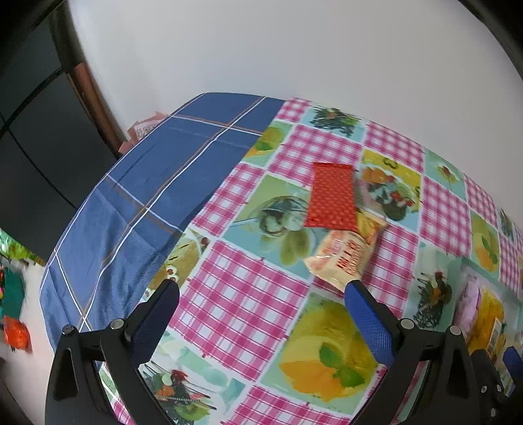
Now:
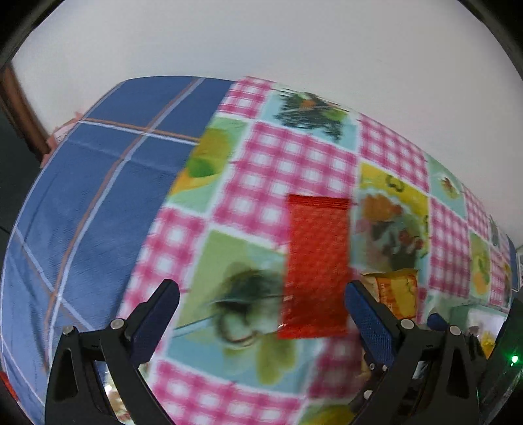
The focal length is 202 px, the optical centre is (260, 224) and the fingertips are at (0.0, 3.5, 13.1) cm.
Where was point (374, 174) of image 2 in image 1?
[373, 156]
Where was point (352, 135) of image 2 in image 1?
[360, 133]
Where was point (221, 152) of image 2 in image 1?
[276, 139]
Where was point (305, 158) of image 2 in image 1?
[326, 145]
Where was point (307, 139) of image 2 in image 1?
[329, 135]
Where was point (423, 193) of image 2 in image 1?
[416, 172]
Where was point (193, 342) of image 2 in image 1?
[243, 230]
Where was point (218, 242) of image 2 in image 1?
[269, 181]
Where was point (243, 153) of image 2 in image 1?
[288, 140]
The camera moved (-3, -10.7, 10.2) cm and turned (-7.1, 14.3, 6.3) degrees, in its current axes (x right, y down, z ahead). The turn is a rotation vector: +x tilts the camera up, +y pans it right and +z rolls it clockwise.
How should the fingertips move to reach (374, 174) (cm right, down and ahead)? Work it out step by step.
In image 1: (373, 156)
Lens distortion: too large to triangulate
Estimated depth ≈ 19.4 cm
Right of the camera ≈ 12.7 cm
Down from the camera ≈ -5.6 cm
Offset = (right, down, depth) - fingertips = (12.7, -5.6, 19.4) - (0.0, 3.5, 13.1) = (12.7, -9.1, 6.3) cm
Is that point where the fingertips would close? no
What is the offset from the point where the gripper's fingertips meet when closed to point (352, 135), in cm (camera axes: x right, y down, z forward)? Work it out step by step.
In image 1: (360, 133)
Lens distortion: too large to triangulate
Estimated depth ≈ 20.5 cm
Right of the camera ≈ 10.9 cm
Down from the camera ≈ -10.7 cm
Offset = (right, down, depth) - fingertips = (10.9, -10.7, 20.5) - (0.0, 3.5, 13.1) = (10.9, -14.2, 7.4) cm
Is that point where the fingertips would close? no
